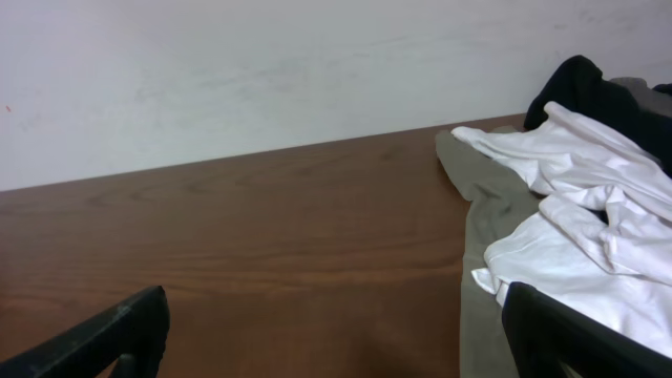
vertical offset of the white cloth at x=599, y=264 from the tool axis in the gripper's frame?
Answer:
77 millimeters down.
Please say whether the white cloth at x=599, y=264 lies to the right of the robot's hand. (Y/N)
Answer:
Y
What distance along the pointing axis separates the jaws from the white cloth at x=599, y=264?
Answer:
About 123 millimeters.
